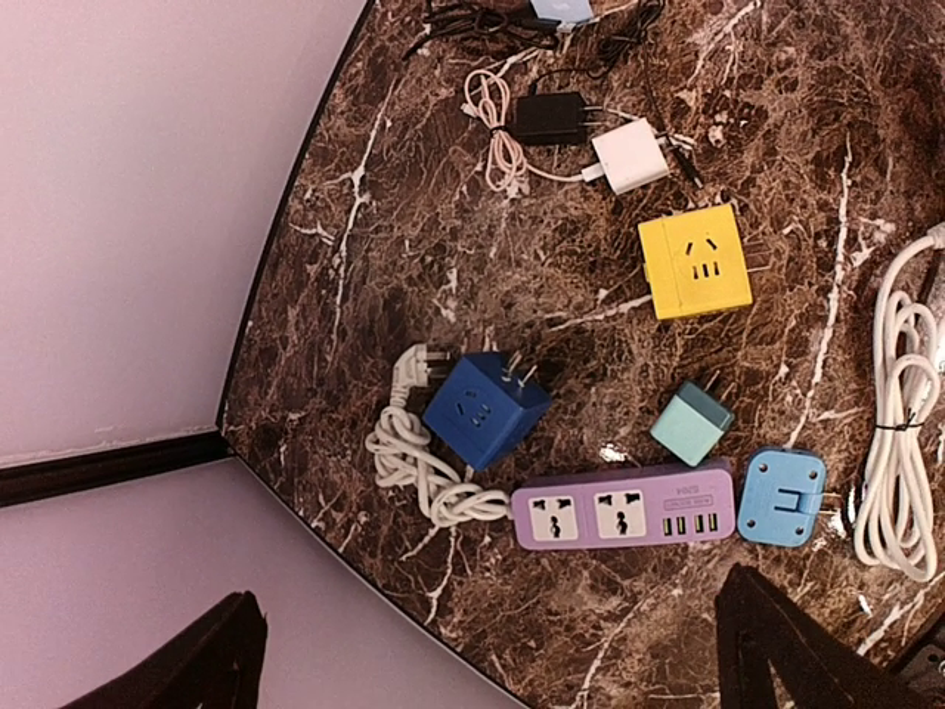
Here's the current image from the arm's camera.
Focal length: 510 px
(1) Determine the axial distance between the fingertips and the blue cube socket near (483, 409). Measure in cm. Format: JSON
Solution: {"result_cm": 23.2}
(2) Please estimate how far the purple power strip lies ahead of the gripper tips along its pointing axis. Measure in cm. Format: JSON
Solution: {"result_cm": 18.1}
(3) Sideways adjustment for the blue cube socket near (483, 409) (cm)? Format: JSON Count right as positive.
Solution: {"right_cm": 1.2}
(4) What left-right shift would put the TCP in line with the purple power strip (cm)? Format: JSON Positive means right.
Solution: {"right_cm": 12.6}
